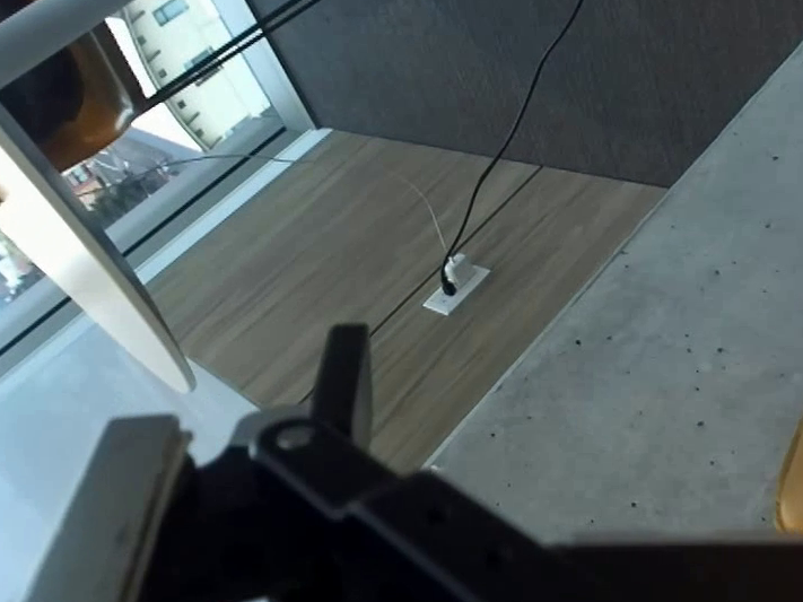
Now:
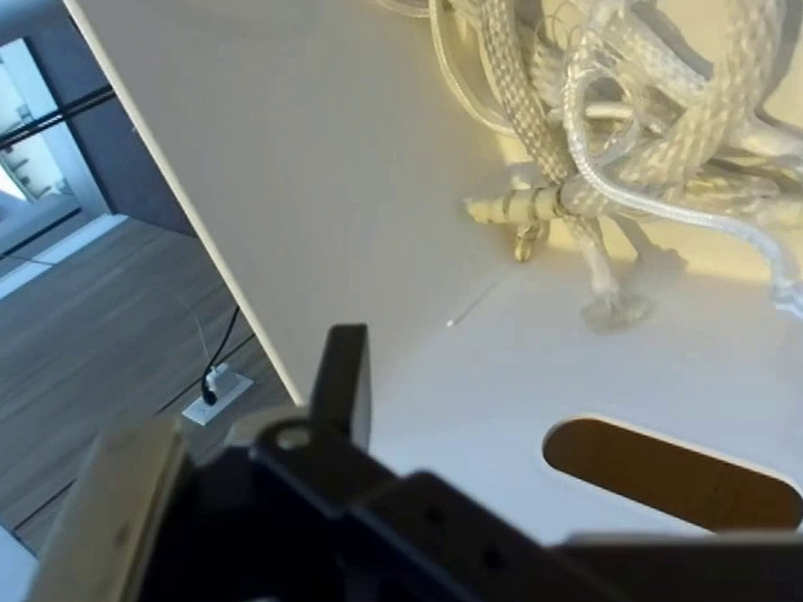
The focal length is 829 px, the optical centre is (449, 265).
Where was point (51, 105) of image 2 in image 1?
[249, 19]
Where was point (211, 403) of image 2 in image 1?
[451, 294]
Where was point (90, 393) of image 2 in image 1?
[329, 294]
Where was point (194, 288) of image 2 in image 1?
[411, 188]
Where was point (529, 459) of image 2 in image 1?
out of view
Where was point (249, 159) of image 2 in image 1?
out of view
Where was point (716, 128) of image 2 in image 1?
out of view
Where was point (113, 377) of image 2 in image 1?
[347, 278]
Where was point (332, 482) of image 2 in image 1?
on the gripper
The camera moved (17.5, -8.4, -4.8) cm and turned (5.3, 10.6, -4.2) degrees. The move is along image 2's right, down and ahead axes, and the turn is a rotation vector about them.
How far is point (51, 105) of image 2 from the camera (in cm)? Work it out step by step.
Match in image 1: (249, 19)
Lens distortion: small
Without the rotation = (249, 19) rotated by (-5.3, -10.6, 4.2) degrees = (101, 68)
Disparity in x = 101 − 51 = 50 px
Pixels from centre = 101 − 449 = -348 px
Depth = (focal length × move right − pixels from centre × move ahead) ÷ disparity = (829 × 17.5 − (-348) × (-4.8)) ÷ 50 = (14507.5 − 1670.4) ÷ 50 = 12837.1 ÷ 50 = 256.7 cm
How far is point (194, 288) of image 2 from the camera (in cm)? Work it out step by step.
Match in image 1: (411, 188)
Lens distortion: small
Without the rotation = (411, 188) rotated by (-5.3, -10.6, 4.2) degrees = (258, 256)
Disparity in x = 258 − 194 = 64 px
Pixels from centre = 258 − 449 = -191 px
Depth = (focal length × move right − pixels from centre × move ahead) ÷ disparity = (829 × 17.5 − (-191) × (-4.8)) ÷ 64 = (14507.5 − 916.8) ÷ 64 = 13590.7 ÷ 64 = 212.4 cm
